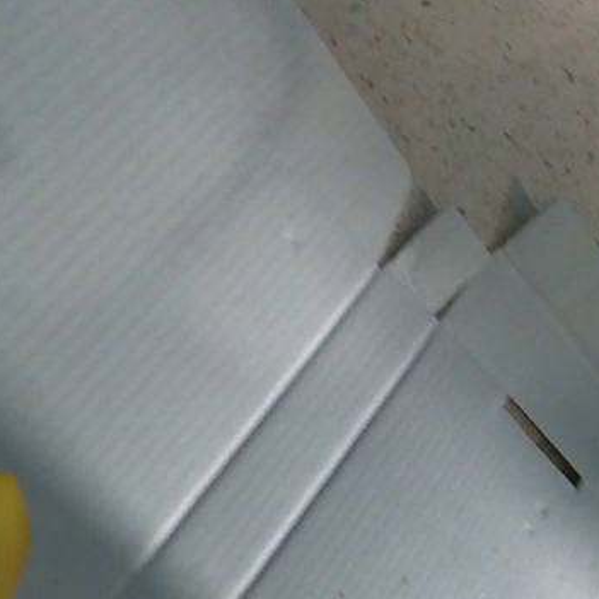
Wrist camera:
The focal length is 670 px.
The box at <200, 290> is located 9.7 cm from the end effector's fingertips.
